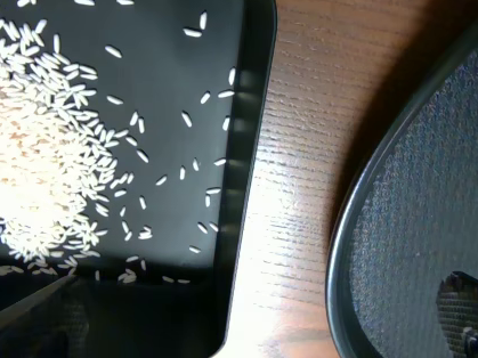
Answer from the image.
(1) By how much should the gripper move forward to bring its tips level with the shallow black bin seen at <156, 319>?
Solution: The shallow black bin seen at <156, 319>: 0.066 meters.
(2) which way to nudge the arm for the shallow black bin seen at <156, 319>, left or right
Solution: Hmm, left.
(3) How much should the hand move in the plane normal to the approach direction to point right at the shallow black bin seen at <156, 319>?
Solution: You'd move 0.056 meters left and 0.086 meters down.
